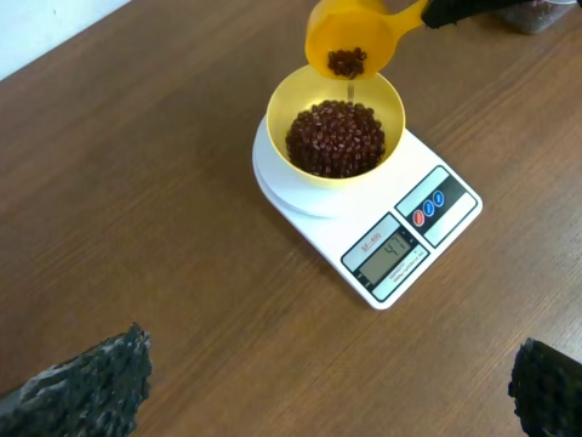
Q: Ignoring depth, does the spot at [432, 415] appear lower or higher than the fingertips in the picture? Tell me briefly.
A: The spot at [432, 415] is lower in the picture.
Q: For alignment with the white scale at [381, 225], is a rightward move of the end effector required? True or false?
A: true
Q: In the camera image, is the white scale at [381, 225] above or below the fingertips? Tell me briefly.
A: In the camera image, the white scale at [381, 225] is above the fingertips.
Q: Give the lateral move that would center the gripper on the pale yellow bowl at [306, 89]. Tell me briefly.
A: 3.0 cm to the left.
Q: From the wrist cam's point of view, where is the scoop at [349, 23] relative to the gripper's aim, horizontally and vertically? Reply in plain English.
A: 0.8 cm to the right and 7.4 cm up in the gripper's frame.
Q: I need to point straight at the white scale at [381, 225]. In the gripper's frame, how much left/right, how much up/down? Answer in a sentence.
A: Move the gripper 4.1 cm to the right and 9.8 cm down.
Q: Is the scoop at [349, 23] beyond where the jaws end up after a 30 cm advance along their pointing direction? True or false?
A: false
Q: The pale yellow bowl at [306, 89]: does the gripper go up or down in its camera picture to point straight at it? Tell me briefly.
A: Looks like up.
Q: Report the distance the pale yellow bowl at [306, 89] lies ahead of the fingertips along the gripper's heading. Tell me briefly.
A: Around 31.9 cm to go.
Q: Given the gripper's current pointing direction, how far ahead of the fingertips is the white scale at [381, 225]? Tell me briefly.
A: Something like 26.2 cm.
